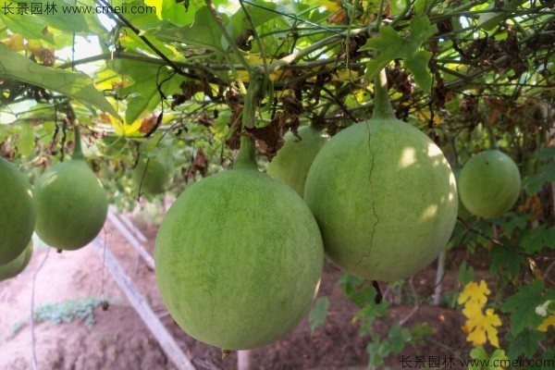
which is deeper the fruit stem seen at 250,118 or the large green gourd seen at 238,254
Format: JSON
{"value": "fruit stem"}
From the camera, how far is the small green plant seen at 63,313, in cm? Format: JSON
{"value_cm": 194.4}
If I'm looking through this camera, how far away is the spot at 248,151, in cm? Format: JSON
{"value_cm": 39.4}
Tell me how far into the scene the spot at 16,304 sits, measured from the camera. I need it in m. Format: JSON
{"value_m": 2.198}
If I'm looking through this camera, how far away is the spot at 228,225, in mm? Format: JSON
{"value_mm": 340}
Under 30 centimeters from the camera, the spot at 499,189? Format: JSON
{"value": false}
